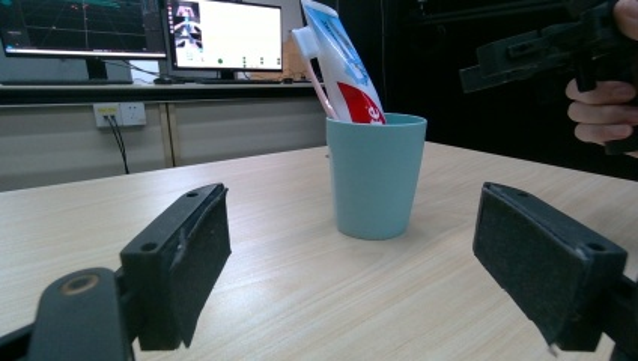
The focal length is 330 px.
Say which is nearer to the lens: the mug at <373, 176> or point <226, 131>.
the mug at <373, 176>
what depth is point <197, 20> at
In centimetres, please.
about 156.8 centimetres
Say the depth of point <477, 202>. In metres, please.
about 0.371 metres
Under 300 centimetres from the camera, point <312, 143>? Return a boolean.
true
